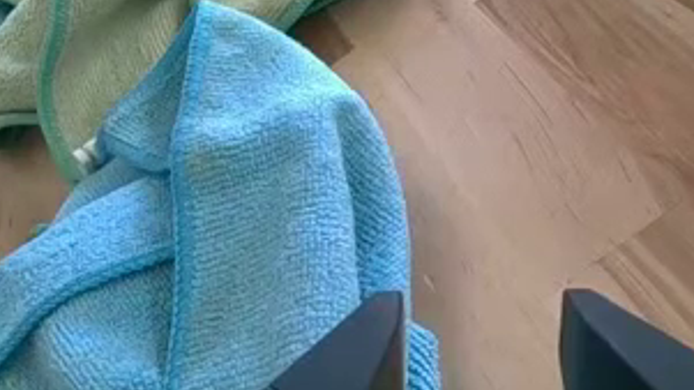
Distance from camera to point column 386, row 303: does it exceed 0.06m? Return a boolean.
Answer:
true
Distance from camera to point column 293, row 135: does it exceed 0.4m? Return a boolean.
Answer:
false
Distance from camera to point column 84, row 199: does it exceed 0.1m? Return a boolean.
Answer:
true
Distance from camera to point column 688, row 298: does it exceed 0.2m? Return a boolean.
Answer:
false
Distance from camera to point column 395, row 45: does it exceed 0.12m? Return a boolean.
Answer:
true
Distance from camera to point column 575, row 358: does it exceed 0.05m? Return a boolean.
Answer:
true
